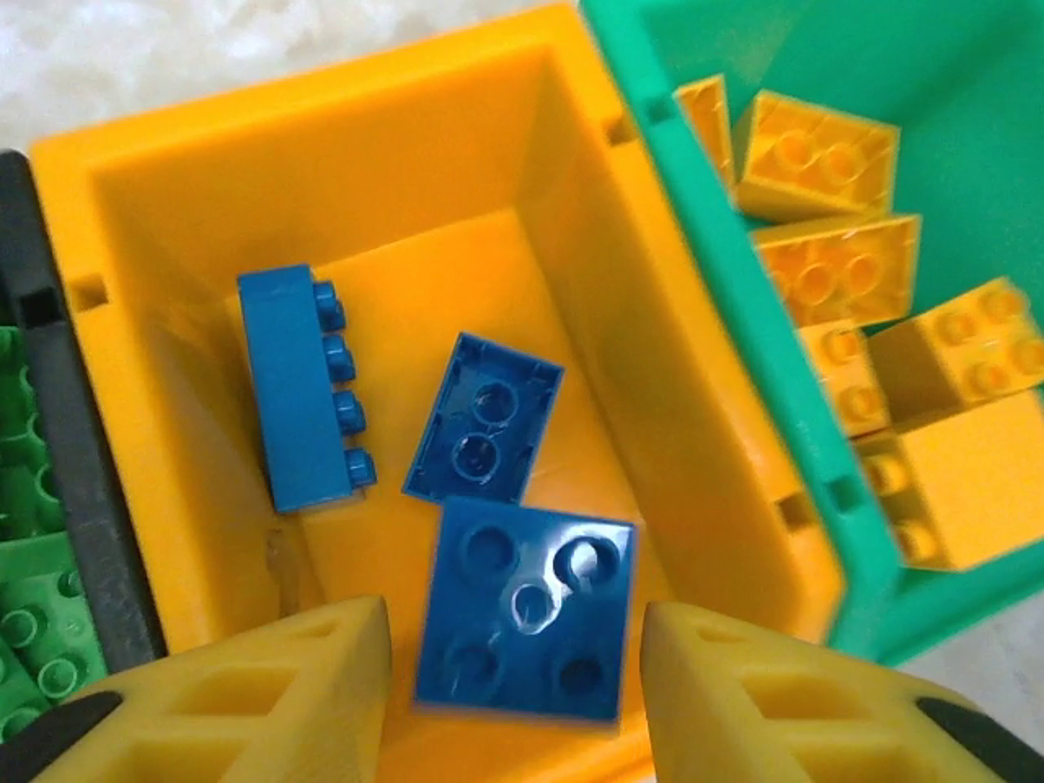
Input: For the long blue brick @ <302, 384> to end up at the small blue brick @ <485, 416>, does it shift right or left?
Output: Right.
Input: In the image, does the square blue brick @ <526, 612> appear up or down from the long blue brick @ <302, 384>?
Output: Down.
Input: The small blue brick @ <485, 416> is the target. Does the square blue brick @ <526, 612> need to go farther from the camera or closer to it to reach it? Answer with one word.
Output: Farther.
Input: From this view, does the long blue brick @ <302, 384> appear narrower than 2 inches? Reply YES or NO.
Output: YES.
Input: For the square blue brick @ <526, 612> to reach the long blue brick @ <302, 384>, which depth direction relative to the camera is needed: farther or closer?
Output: Farther.
